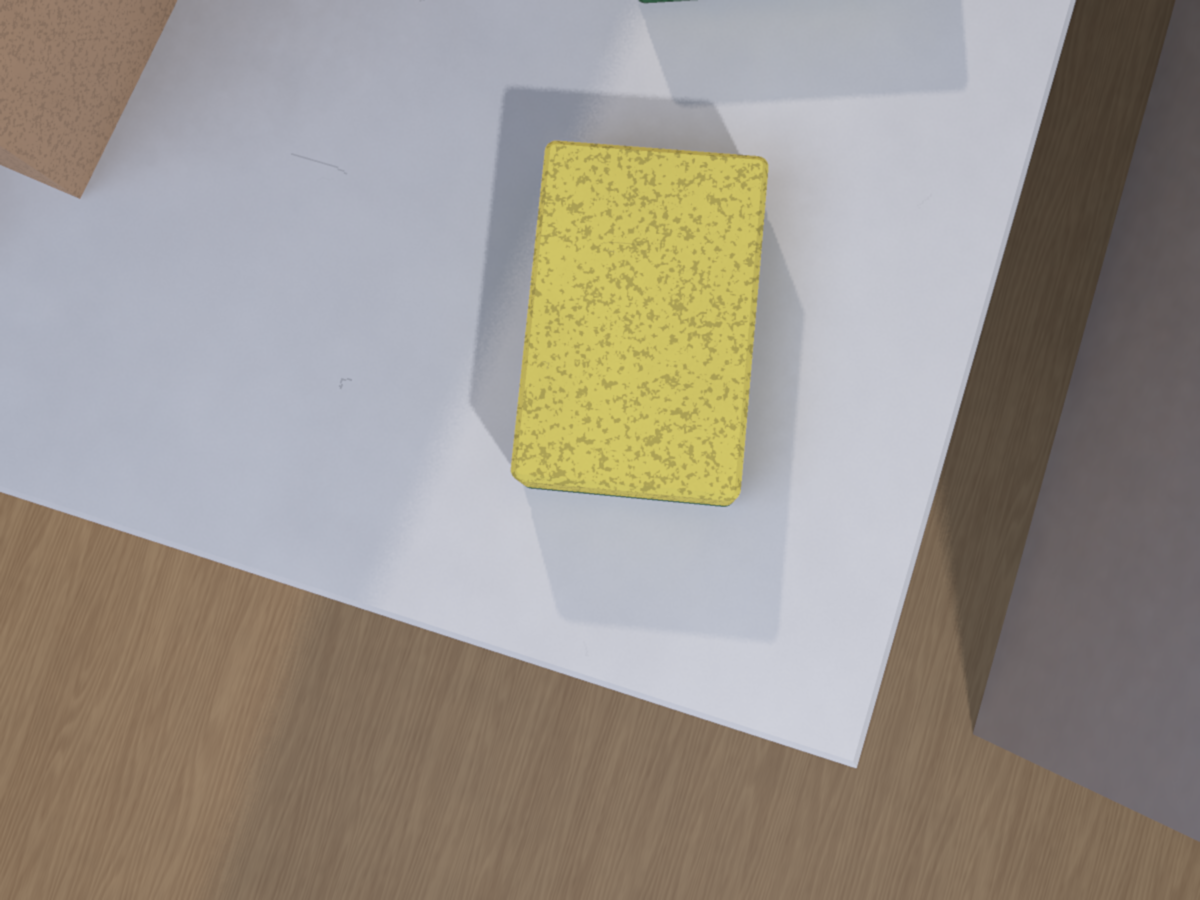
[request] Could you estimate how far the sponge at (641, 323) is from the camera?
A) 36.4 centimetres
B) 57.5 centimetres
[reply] A)
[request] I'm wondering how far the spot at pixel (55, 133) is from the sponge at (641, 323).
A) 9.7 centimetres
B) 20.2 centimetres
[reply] B)
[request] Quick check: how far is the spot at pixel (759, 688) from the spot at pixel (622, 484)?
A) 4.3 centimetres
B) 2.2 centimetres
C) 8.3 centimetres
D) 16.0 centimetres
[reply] C)
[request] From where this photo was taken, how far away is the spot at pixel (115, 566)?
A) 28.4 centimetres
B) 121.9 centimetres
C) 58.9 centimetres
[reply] B)
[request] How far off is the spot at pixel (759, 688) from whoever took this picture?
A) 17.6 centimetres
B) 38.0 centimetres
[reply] B)
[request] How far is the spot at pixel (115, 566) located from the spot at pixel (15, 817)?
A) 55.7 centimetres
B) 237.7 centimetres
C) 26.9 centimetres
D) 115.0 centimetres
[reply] C)
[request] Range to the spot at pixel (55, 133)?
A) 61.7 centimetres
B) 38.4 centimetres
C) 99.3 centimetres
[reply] B)
